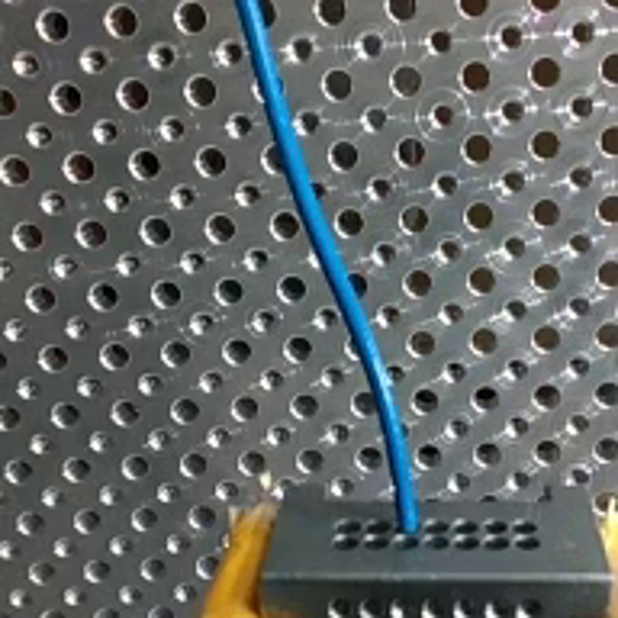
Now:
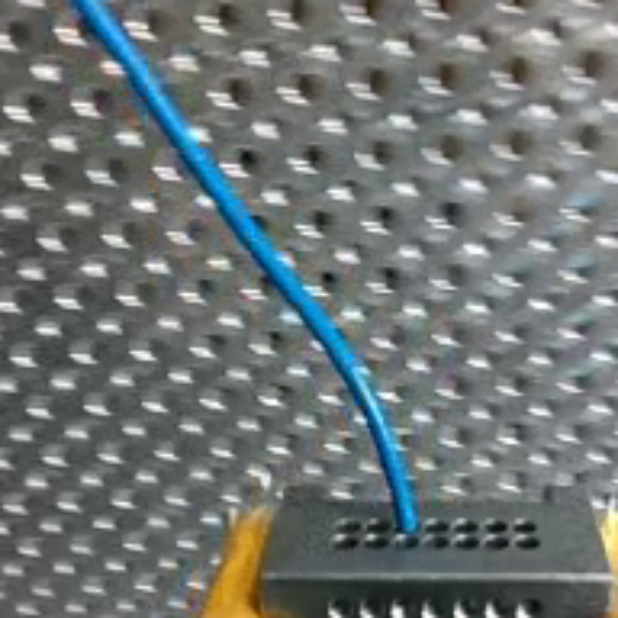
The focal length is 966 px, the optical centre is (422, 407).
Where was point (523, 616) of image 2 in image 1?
moved
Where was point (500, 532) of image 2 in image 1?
on the gripper
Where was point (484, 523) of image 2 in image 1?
on the gripper
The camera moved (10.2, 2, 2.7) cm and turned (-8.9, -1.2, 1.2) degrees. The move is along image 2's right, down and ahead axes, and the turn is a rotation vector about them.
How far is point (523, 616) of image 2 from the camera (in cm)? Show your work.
Same point in image 1: it moved, so can't triangulate
Depth: about 11.4 cm
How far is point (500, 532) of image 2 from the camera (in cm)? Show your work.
Same point in image 1: it moves with the camera, so can't triangulate
Depth: about 11.9 cm
